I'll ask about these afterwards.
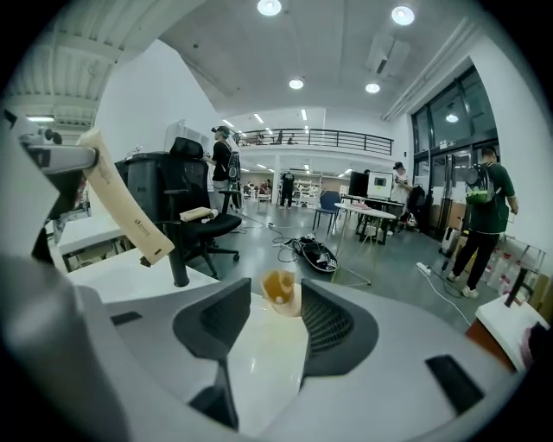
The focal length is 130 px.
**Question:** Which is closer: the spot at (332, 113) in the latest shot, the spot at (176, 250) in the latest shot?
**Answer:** spot at (176, 250) in the latest shot

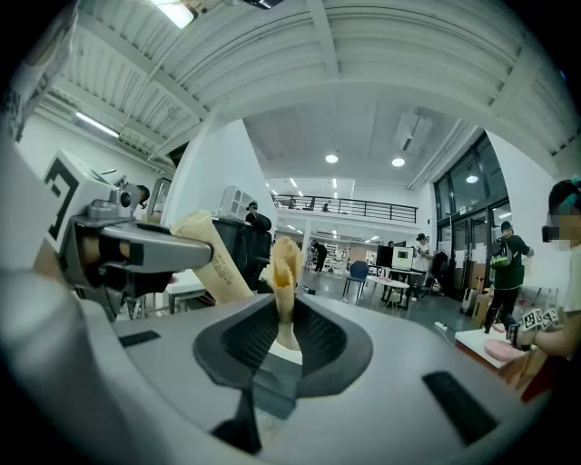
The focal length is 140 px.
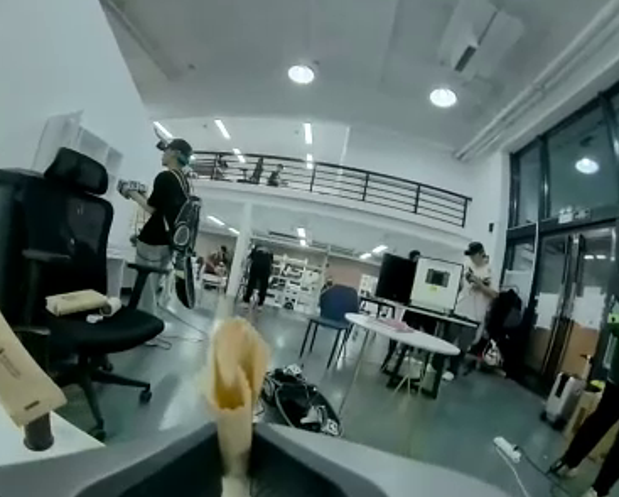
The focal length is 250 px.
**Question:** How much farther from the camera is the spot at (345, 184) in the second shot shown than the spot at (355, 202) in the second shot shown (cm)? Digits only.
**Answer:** 132

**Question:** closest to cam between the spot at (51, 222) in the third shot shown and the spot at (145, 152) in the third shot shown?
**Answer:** spot at (51, 222) in the third shot shown

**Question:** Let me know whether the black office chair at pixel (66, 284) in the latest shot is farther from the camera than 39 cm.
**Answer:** yes

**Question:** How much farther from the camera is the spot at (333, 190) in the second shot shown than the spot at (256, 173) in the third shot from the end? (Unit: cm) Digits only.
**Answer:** 143

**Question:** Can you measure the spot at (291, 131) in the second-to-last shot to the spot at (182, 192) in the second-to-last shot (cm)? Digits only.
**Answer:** 577

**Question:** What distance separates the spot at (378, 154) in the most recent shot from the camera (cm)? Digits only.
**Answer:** 653

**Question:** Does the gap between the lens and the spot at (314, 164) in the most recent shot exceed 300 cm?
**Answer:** yes

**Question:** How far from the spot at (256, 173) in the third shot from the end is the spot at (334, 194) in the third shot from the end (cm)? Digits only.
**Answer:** 517

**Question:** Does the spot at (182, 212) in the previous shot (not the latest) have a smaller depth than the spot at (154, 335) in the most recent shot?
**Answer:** no

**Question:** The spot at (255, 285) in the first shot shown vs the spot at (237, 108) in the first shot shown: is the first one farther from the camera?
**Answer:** no

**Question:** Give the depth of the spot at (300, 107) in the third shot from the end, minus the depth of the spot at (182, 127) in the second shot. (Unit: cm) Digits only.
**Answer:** 323

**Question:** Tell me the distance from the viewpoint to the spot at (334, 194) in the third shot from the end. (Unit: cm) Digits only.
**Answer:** 251

